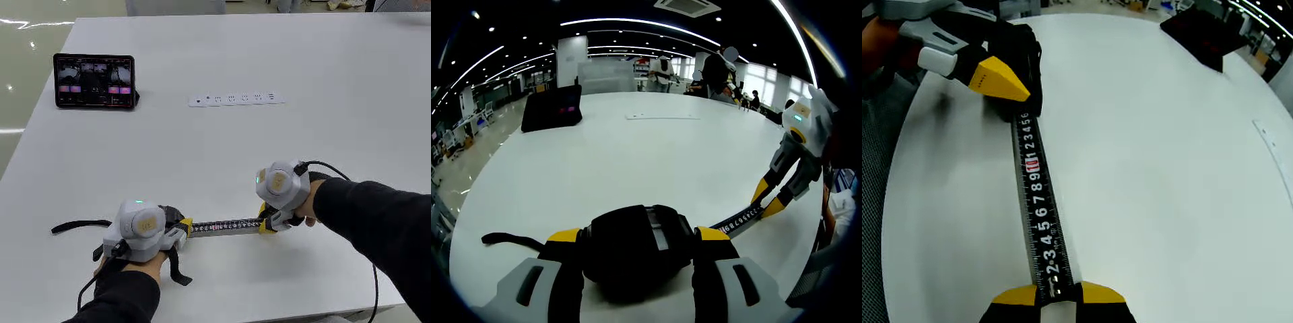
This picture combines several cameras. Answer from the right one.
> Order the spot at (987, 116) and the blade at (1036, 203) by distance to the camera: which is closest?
the blade at (1036, 203)
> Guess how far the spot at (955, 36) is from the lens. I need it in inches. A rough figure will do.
5 in
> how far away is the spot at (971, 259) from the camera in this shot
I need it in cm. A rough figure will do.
11 cm
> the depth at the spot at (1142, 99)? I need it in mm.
215 mm
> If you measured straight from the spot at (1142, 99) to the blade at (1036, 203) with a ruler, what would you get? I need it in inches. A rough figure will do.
7 in
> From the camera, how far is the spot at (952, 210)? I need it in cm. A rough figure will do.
13 cm
